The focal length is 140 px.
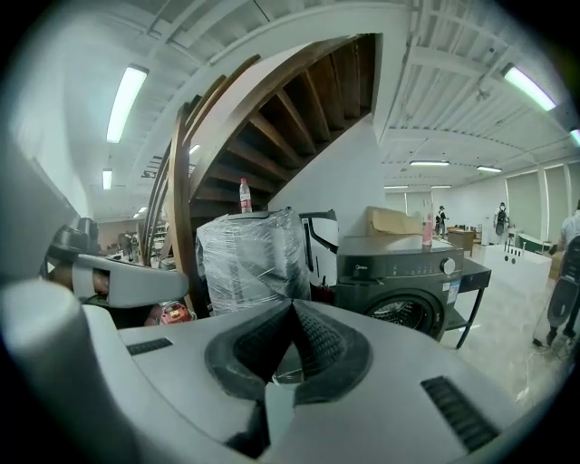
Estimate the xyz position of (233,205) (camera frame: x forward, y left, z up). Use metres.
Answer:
(1.732, 0.800, 0.381)

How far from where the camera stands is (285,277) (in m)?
0.75

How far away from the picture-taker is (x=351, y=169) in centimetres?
171.2

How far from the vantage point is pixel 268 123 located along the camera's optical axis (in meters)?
1.01

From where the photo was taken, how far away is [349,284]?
1.825ft

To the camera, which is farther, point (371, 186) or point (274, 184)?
point (274, 184)

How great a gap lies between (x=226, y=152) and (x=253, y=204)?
3.266 ft

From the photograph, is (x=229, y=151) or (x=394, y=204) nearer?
(x=229, y=151)

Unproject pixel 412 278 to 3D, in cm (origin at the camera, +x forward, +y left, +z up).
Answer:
(43.6, -48.7, -18.3)

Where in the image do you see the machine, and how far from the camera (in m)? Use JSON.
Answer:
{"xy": [407, 273], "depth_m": 0.446}

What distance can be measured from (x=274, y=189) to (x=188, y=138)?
132.4cm

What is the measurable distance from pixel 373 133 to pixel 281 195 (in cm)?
166.9

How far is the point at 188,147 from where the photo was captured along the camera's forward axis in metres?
1.01

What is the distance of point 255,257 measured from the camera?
0.72 metres

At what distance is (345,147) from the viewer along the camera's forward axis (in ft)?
5.49

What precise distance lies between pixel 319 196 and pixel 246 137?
3.979 feet

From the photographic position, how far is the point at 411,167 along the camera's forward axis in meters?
2.99

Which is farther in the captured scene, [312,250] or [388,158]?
[388,158]
